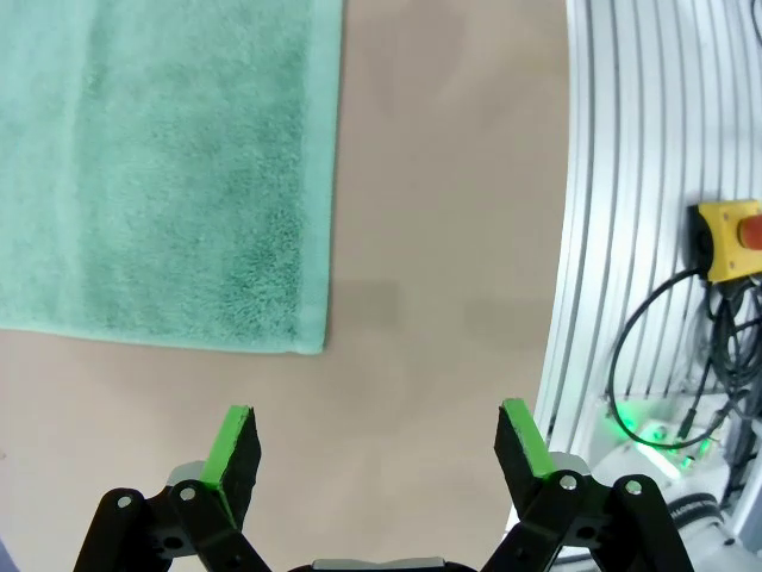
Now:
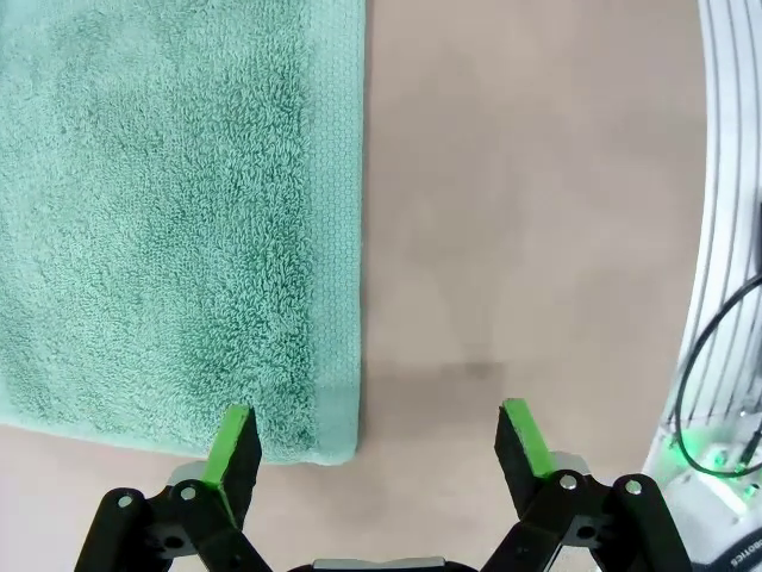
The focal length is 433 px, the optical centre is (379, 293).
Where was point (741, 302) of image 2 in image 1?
[670, 290]
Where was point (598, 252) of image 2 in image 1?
[478, 219]
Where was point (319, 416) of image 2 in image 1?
[301, 317]
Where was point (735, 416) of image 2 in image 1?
[674, 397]
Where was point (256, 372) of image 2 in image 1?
[265, 288]
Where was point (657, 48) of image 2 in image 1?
[526, 88]
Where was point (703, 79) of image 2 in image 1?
[564, 105]
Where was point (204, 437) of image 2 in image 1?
[227, 334]
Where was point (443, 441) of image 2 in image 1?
[380, 342]
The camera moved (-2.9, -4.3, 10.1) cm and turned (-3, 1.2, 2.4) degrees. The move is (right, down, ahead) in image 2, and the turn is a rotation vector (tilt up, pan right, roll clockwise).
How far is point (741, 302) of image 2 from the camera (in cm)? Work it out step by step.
In image 1: (670, 290)
Lens distortion: too large to triangulate
Depth by eye ≈ 29.8 cm
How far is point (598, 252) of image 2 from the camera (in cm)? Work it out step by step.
In image 1: (478, 219)
Lens distortion: too large to triangulate
Depth by eye ≈ 14.4 cm
